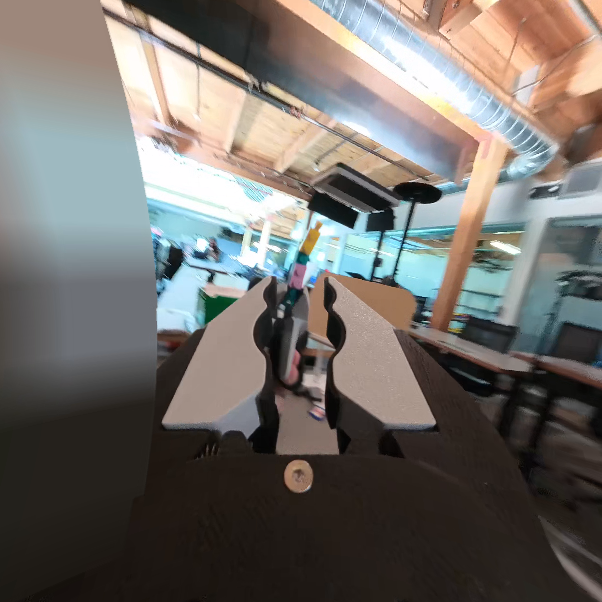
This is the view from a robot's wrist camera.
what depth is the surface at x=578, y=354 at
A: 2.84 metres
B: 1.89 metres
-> B: 1.89 metres
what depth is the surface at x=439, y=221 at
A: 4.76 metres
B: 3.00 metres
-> A: 4.76 metres
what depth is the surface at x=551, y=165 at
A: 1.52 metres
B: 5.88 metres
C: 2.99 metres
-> C: 2.99 metres
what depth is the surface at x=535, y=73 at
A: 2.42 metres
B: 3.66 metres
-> A: 2.42 metres
